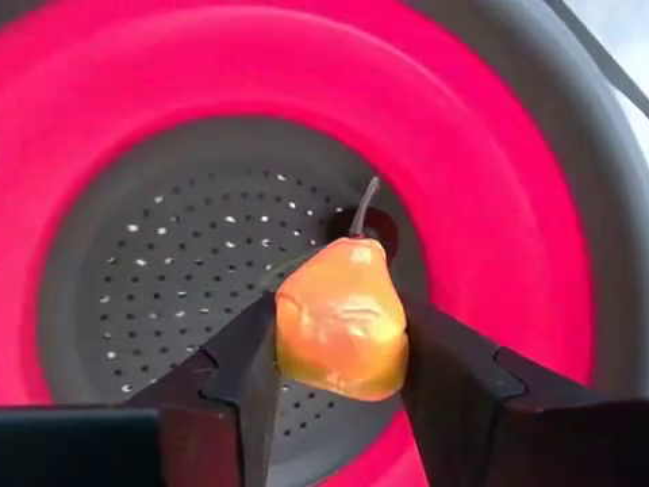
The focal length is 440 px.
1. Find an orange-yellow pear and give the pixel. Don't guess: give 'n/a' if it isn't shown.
(340, 325)
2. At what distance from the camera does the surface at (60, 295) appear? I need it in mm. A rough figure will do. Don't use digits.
One hundred thirty-four millimetres.
